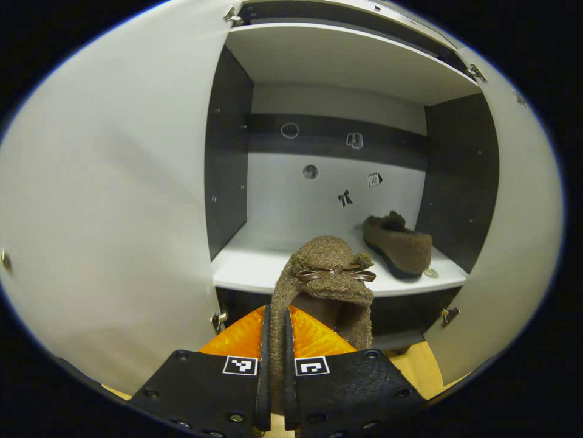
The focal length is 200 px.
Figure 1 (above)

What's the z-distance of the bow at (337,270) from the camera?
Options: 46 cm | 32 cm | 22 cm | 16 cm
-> 16 cm
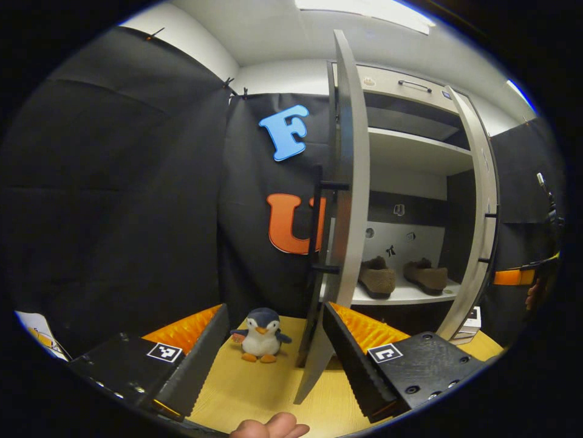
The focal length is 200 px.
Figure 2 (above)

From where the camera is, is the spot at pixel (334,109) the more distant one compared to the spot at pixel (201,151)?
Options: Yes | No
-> No
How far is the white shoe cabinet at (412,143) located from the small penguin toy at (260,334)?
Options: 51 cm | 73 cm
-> 73 cm
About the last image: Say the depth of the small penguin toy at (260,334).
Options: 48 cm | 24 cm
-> 48 cm
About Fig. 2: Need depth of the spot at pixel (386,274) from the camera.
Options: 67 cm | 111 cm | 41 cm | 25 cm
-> 41 cm
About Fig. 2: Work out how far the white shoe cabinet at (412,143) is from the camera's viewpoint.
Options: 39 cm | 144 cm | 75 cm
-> 39 cm
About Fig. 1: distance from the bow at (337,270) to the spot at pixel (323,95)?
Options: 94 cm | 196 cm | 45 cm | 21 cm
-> 45 cm
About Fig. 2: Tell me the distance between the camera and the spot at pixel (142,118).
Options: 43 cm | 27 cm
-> 43 cm
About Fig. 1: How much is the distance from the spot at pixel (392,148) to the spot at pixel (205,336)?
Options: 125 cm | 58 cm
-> 58 cm
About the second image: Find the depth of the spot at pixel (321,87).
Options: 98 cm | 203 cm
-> 98 cm
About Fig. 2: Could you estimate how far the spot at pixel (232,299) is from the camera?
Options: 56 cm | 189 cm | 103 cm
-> 103 cm
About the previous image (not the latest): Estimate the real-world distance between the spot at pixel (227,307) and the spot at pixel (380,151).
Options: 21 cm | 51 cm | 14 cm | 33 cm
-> 51 cm
